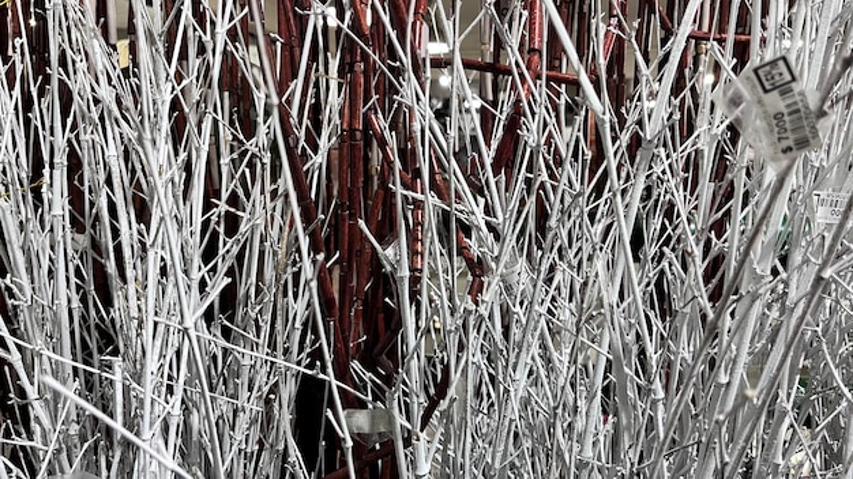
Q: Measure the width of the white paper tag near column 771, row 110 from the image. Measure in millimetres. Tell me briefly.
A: roughly 36 millimeters
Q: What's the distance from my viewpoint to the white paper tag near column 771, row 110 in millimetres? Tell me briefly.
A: Around 571 millimeters.
